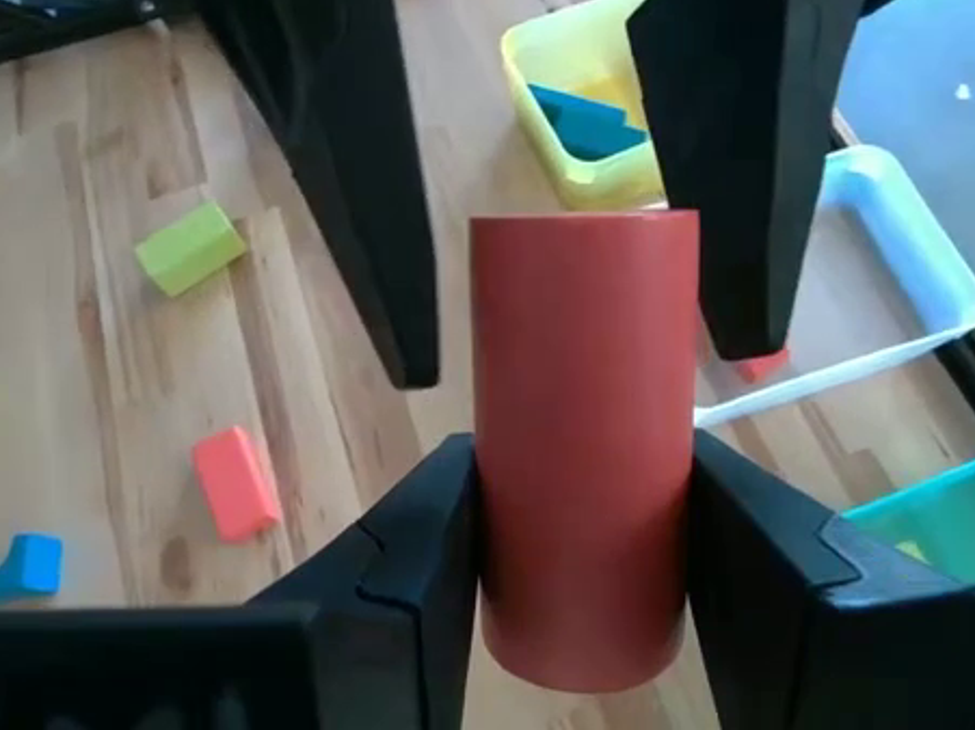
To grasp the red cylinder block at (584, 428), the gripper must open about 2.8 centimetres.
At full length, the red cylinder block at (584, 428) measures close to 6.1 centimetres.
Ranking the blue block at (580, 128) and the red cylinder block at (584, 428) by depth, the farther comes out as the blue block.
